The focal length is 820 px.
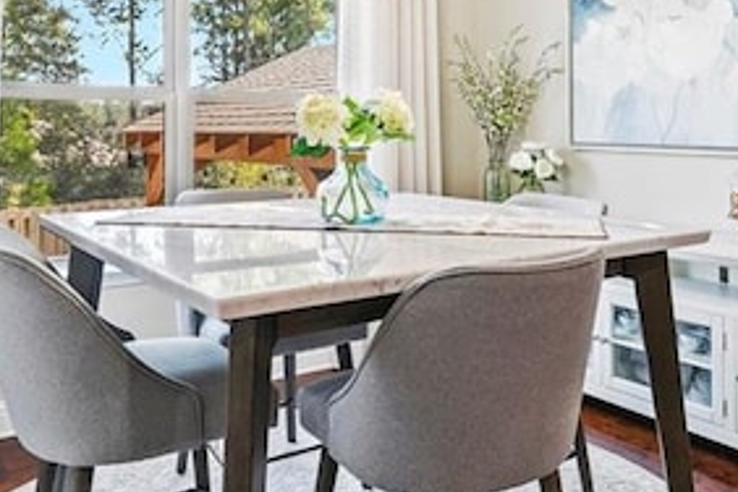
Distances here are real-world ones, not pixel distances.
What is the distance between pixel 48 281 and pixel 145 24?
2.25 m

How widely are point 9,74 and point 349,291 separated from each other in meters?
2.35

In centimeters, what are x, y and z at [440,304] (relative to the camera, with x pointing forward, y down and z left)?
(141, 9, -12)

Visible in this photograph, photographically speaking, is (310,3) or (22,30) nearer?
(22,30)

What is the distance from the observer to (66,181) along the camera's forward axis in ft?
11.3

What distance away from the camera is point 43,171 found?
3382 millimetres

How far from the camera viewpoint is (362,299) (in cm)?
156

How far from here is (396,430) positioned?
1.54 m

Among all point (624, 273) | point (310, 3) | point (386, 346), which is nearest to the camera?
point (386, 346)

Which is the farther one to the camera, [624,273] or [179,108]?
[179,108]

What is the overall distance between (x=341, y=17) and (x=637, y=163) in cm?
157

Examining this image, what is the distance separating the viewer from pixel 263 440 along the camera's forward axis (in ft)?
5.05

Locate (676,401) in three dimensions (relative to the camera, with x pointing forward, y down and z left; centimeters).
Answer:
(208, 38, -77)

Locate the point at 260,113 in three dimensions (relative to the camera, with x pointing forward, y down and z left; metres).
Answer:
(3.85, -0.63, 0.51)

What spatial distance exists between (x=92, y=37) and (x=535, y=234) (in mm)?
2236

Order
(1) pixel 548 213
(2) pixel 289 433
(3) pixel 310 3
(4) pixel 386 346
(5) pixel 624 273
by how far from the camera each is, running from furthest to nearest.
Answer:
(3) pixel 310 3 > (2) pixel 289 433 > (1) pixel 548 213 > (5) pixel 624 273 > (4) pixel 386 346

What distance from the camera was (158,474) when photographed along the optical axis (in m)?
2.92

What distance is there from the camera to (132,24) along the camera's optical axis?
350cm

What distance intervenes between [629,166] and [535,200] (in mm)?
1068

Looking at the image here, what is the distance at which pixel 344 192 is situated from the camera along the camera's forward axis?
226 cm

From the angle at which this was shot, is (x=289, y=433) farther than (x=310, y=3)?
No

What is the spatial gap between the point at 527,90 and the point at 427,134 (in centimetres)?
55

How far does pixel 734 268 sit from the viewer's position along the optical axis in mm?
2767
